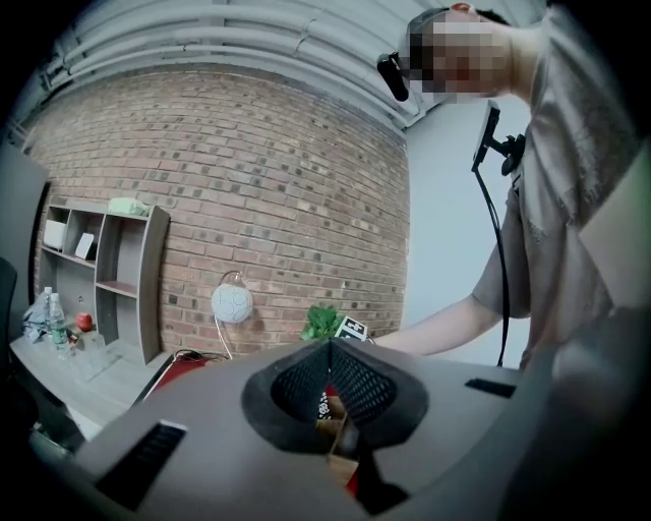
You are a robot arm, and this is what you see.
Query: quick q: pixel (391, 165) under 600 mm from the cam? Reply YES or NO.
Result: NO
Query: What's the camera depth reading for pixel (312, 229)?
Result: Relative to the camera, pixel (312, 229) sits at a depth of 758 mm.
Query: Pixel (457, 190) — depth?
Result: From the viewpoint of this photo, pixel (457, 190) is 783 mm away.
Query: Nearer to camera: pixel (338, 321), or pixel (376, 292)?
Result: In the comparison between pixel (338, 321) and pixel (376, 292), the closer to the camera is pixel (338, 321).
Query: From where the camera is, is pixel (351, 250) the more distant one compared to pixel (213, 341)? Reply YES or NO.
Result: YES
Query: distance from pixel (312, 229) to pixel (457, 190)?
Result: Pixel (457, 190) lies at a distance from pixel (312, 229) of about 991 mm.
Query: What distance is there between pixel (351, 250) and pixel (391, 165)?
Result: Measured in 3D, the distance from pixel (351, 250) to pixel (391, 165) is 809 mm.
